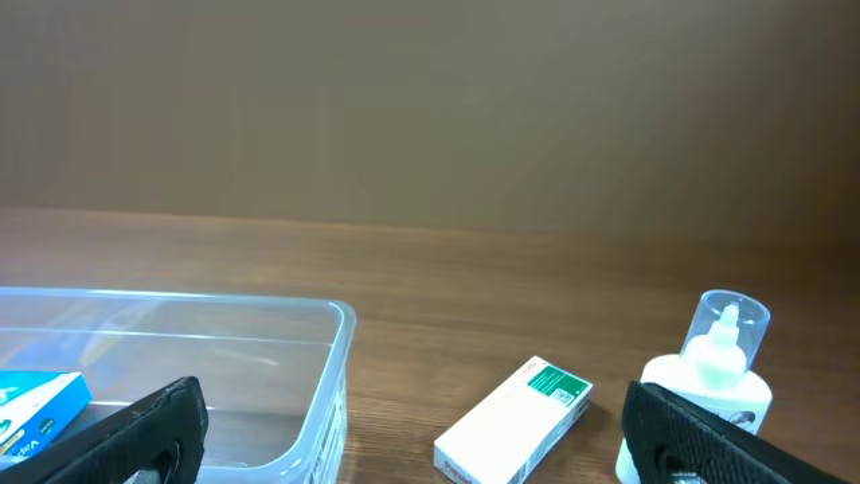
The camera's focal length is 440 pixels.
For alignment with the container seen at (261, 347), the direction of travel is left.
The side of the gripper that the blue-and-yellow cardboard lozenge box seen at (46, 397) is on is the left.
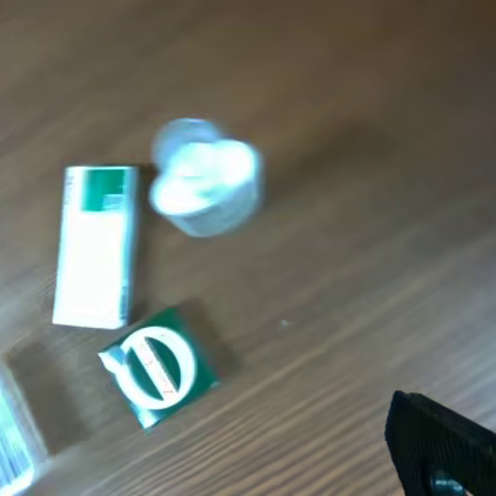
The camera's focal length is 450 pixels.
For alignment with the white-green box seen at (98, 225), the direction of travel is left.
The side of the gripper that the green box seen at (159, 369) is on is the left.
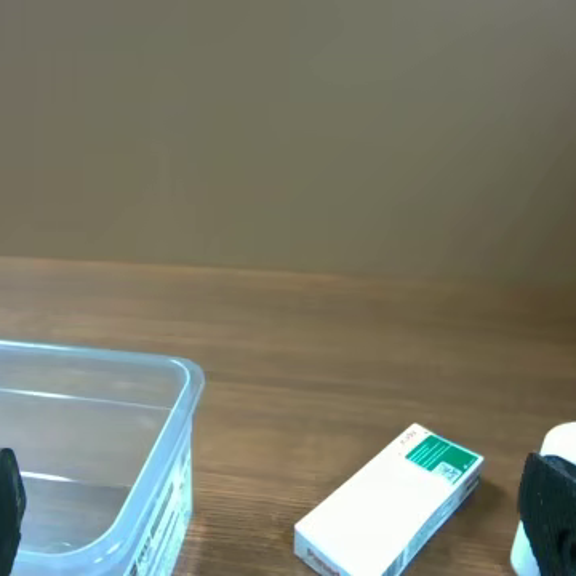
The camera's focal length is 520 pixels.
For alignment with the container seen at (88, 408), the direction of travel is left.
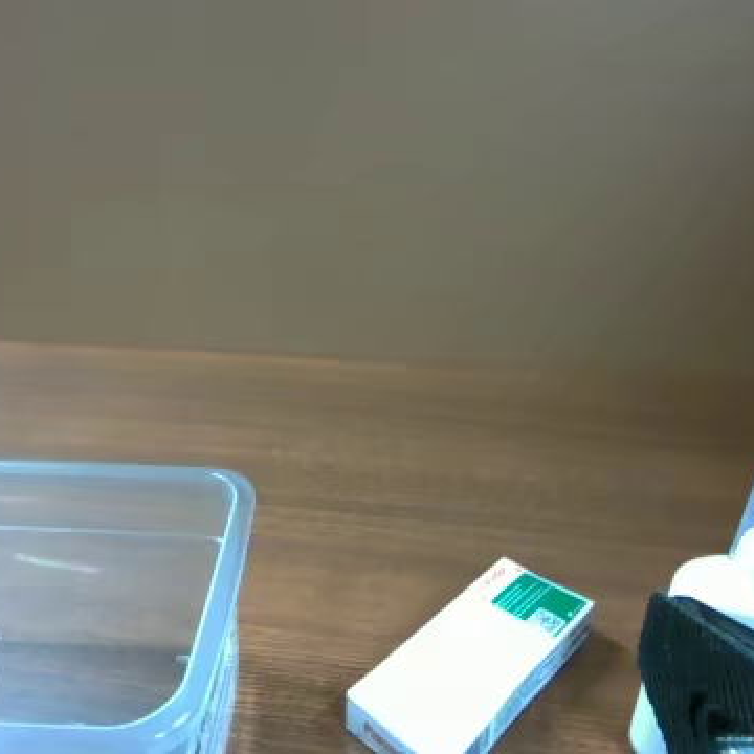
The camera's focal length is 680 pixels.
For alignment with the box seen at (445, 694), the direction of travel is right.
